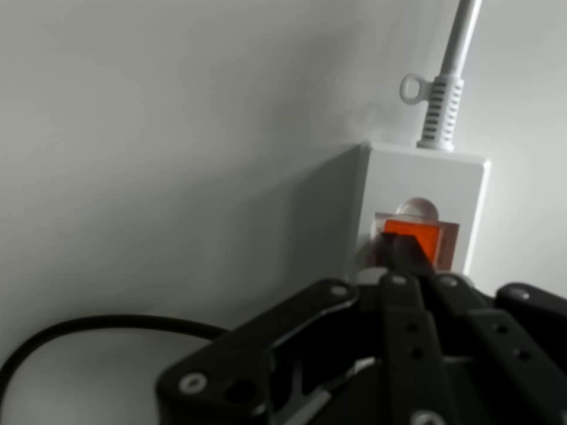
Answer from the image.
Is the separation between the spot at pixel <331, 212> and the camera under 50 cm? yes
What's the depth to the switch at <429, 238>, in cm? about 16.5 cm
How much distance separates the camera from the white strip at <423, 172>, in cm? about 16.0 cm
How far back from the lens is the spot at pixel <410, 291>, in cm? about 12.0 cm
